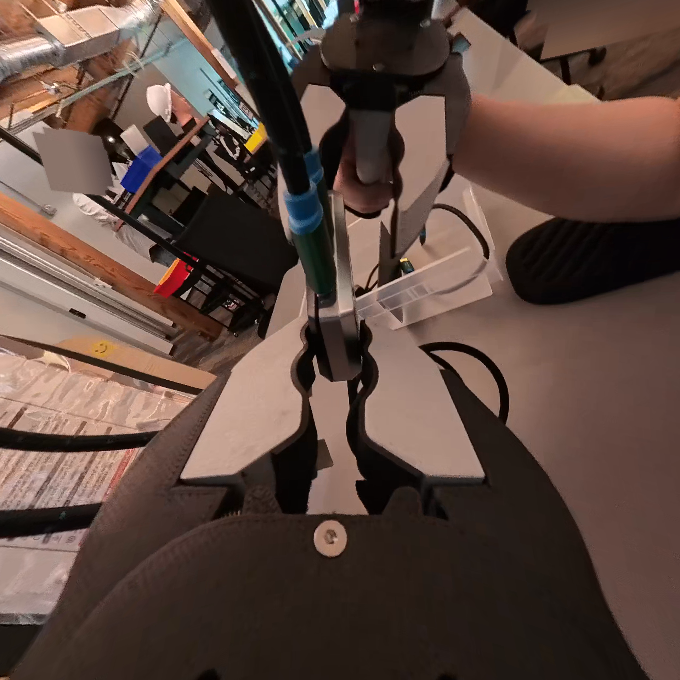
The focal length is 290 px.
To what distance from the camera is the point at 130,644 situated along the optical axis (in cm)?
3.9

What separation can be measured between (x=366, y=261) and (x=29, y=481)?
58.6 centimetres

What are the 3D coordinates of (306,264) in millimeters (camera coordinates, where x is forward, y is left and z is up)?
(94, 11, 25)

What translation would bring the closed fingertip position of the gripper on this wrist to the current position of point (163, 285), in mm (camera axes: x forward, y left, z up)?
(2031, 1346, 408)

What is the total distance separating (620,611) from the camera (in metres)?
0.194

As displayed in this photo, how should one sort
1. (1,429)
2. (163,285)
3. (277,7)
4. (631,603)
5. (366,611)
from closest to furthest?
1. (366,611)
2. (631,603)
3. (1,429)
4. (163,285)
5. (277,7)

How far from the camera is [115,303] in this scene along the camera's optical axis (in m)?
4.050

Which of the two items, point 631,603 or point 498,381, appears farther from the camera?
point 498,381

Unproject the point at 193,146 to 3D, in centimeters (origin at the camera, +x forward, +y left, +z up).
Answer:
(235.7, 120.7, 159.9)

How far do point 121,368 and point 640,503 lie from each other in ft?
1.822

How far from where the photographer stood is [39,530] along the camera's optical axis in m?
0.186

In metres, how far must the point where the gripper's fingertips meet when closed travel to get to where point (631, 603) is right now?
0.276

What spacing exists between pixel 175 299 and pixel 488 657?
10.830ft

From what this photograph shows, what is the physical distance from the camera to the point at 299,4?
4.575 m

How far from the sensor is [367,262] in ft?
2.005

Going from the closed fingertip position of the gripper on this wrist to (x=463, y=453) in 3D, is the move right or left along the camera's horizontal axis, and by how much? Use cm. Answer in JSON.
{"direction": "right", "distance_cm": 3.0}

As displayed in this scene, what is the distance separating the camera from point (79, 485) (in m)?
0.314

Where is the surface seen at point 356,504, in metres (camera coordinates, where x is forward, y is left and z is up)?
(0.355, -0.020, -0.205)

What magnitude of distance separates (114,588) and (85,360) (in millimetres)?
434

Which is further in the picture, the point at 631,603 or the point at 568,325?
the point at 568,325

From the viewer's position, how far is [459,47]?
1003mm

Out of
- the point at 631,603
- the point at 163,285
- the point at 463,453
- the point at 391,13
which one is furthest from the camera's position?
the point at 163,285

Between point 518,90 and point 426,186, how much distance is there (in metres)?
0.777

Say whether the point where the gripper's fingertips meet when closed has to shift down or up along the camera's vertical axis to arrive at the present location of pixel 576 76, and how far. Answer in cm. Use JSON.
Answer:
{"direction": "up", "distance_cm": 140.8}

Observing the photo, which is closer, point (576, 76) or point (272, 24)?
point (576, 76)

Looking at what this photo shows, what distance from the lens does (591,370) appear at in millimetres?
273

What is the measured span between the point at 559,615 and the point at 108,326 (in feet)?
14.772
